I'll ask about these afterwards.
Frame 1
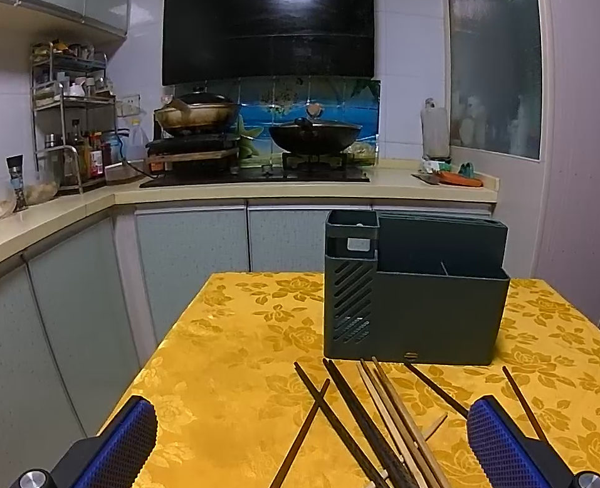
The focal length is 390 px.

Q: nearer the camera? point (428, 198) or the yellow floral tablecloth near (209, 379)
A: yellow floral tablecloth near (209, 379)
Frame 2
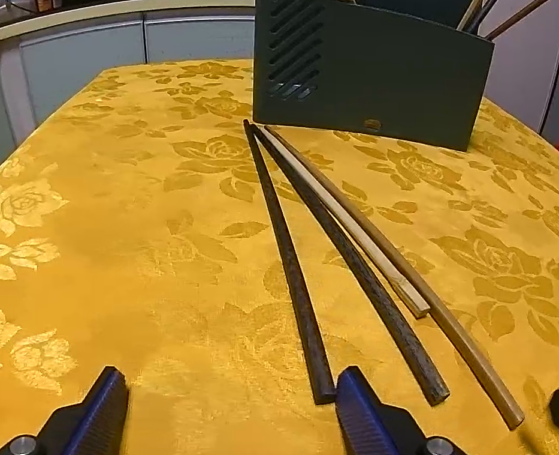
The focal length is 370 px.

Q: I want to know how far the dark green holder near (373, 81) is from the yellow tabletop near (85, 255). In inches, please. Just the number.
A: 10.0
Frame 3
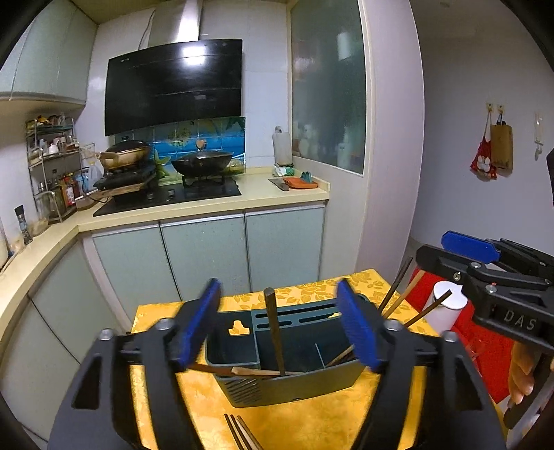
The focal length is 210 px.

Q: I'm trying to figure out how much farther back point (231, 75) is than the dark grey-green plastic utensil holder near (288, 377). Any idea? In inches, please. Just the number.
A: 30.8
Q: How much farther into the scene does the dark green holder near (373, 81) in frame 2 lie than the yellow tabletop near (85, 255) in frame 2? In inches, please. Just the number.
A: 4.9
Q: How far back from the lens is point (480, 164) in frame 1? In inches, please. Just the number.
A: 47.4
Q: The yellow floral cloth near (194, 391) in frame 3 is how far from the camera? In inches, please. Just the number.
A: 10.1
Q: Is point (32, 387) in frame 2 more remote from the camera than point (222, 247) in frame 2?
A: no
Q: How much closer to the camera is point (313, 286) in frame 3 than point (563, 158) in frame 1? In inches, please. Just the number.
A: 9.8
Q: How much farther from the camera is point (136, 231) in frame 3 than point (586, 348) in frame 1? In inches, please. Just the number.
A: 13.2
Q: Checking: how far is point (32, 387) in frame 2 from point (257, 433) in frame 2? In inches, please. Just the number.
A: 3.3
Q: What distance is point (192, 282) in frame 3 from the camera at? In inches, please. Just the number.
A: 36.7
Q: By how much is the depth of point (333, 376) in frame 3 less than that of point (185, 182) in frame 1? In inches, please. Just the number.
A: 37.5
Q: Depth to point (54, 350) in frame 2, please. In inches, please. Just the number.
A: 4.6
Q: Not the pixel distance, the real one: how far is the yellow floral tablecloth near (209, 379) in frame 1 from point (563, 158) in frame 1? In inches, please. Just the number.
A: 35.9
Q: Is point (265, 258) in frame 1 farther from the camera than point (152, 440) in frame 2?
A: yes
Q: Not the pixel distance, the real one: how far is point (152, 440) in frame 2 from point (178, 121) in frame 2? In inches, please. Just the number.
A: 10.6
